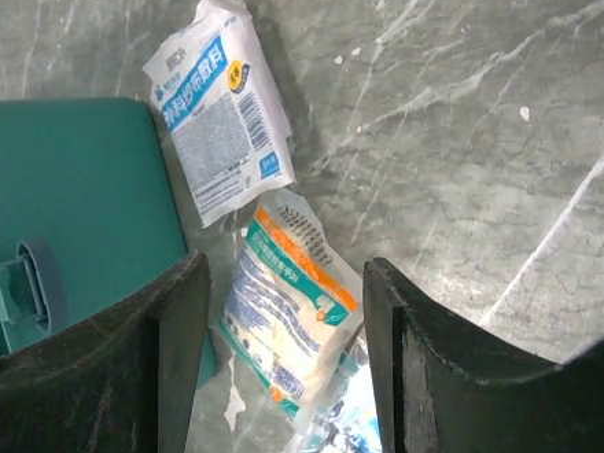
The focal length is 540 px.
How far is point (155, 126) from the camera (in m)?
0.36
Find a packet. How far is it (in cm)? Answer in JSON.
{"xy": [216, 94], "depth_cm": 29.4}
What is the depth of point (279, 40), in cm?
28.4
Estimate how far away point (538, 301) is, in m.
0.22
